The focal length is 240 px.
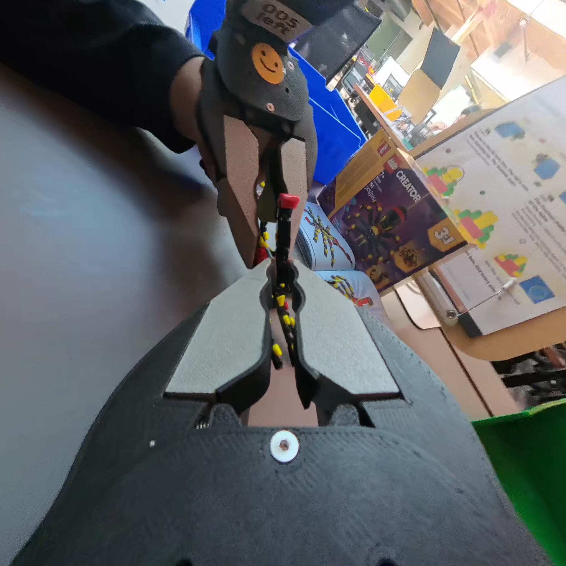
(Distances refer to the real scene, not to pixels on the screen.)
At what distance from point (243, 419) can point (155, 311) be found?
10.0cm

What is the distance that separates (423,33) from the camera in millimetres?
4776

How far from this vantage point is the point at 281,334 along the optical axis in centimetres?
22.7

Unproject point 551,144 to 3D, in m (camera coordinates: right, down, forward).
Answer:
(0.372, -0.193, 0.329)

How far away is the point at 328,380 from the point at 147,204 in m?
0.220

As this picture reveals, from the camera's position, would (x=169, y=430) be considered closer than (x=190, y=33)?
Yes

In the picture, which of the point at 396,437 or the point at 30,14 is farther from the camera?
the point at 30,14

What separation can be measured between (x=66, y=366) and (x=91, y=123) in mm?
223

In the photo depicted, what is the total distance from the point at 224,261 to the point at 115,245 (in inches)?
3.42

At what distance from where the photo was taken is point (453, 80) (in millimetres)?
4738

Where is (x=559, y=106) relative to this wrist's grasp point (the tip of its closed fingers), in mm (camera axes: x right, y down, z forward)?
(393, -236, 184)

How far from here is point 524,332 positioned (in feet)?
1.005

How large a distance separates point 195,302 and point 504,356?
387 millimetres

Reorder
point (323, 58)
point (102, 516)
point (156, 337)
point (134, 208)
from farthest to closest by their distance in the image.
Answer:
point (323, 58), point (134, 208), point (156, 337), point (102, 516)

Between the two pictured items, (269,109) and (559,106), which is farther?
(559,106)

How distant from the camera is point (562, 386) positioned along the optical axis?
7.058ft

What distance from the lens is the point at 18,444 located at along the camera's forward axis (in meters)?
0.108

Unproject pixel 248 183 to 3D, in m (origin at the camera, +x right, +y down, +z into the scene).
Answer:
(-0.024, -0.069, 0.166)

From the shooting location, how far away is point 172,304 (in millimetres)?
181

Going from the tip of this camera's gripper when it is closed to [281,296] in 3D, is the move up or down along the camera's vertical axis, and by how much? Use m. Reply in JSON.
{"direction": "down", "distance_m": 0.024}

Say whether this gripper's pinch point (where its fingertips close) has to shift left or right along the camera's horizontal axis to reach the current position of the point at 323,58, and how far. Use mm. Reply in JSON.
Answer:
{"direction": "right", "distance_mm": 215}

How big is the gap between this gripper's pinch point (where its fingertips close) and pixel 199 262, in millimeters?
97

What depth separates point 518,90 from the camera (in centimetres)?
439.8

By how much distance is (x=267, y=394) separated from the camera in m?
0.189

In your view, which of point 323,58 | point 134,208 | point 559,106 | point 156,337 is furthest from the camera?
point 323,58

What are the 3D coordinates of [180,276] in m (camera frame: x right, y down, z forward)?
(-0.085, -0.005, 0.196)

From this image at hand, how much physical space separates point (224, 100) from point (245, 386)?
17.6 centimetres
